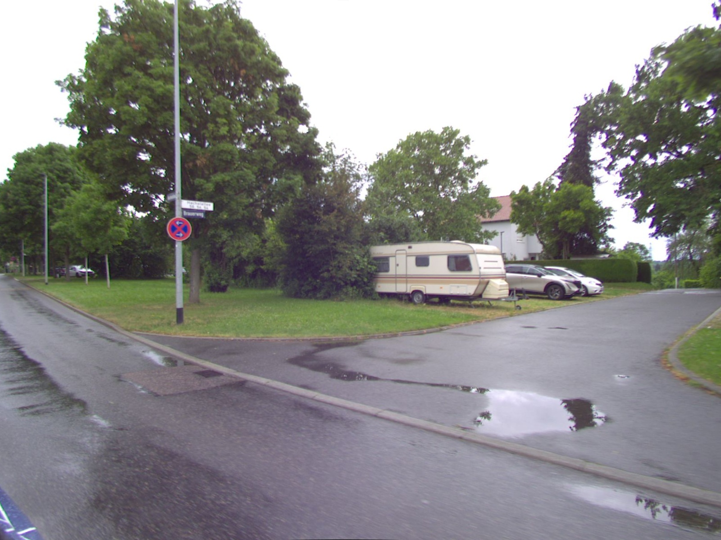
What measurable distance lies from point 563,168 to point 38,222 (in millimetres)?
45778

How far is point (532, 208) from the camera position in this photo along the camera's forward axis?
3723cm

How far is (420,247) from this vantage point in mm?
17526

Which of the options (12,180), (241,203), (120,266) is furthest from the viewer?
(120,266)

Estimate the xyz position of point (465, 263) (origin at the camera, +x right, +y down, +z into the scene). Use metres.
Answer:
(3.79, -0.25, 16.35)

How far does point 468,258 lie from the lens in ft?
53.4

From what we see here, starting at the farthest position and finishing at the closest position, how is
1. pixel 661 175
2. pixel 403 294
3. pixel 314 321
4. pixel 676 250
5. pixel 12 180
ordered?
pixel 676 250
pixel 12 180
pixel 661 175
pixel 403 294
pixel 314 321

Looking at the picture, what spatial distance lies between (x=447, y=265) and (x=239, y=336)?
9.13 metres

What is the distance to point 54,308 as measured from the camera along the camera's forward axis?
18692 millimetres

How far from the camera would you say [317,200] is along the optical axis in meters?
18.6

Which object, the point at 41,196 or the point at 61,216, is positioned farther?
the point at 41,196

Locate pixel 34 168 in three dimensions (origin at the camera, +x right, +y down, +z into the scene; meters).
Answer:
(-27.05, -8.20, 36.38)

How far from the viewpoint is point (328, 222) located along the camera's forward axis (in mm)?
19783

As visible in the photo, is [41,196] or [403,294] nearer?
[403,294]

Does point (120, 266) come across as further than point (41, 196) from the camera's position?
Yes

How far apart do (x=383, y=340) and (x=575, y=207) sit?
3028 cm

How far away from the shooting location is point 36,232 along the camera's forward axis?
129ft

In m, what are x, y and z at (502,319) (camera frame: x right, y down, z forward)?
(4.27, 1.45, 13.73)

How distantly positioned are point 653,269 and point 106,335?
46.3 metres

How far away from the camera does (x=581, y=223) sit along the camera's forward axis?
33.0 m

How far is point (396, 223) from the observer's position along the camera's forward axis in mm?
20574

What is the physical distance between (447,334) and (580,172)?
33811mm

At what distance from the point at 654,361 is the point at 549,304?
12.0 metres
